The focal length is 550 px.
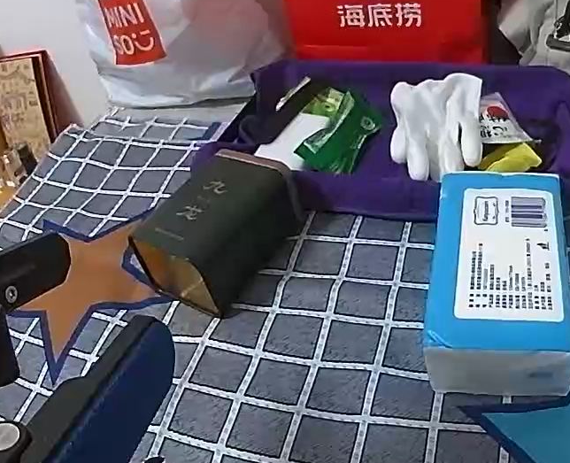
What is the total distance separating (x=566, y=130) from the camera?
1.440 ft

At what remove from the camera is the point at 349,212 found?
18.30 inches

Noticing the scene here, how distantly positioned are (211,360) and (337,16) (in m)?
0.40

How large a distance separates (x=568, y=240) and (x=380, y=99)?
0.28 meters

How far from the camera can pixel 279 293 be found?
419 millimetres

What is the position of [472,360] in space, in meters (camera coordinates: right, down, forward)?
(0.103, 0.076, 0.292)

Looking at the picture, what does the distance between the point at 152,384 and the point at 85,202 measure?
49.8cm

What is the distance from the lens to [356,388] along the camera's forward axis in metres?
0.34

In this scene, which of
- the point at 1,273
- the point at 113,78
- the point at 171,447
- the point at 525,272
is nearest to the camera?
the point at 1,273

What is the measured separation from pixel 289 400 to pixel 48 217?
349 mm

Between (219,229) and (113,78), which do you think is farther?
(113,78)

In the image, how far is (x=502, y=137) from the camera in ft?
1.50

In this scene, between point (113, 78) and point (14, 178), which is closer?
point (113, 78)

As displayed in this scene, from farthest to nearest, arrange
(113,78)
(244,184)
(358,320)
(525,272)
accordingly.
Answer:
(113,78) > (244,184) > (358,320) > (525,272)

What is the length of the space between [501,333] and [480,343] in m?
0.01

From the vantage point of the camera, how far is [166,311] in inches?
17.08

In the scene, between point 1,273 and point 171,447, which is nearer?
point 1,273

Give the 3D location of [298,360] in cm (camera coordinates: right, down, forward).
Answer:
(0.7, 9.0, 37.4)

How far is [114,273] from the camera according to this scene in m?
0.48

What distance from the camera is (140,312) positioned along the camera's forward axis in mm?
439

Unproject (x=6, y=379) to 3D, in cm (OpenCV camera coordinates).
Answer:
(-7.4, 3.9, 12.5)

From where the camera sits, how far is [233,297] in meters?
0.42

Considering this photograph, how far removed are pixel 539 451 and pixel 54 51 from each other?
986 millimetres
